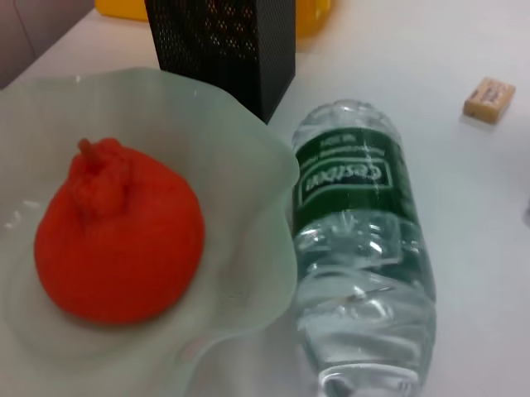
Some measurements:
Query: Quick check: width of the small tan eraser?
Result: 2.2 centimetres
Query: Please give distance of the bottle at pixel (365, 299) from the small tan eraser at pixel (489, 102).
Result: 19.9 centimetres
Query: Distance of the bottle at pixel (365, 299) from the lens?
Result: 19.5 centimetres
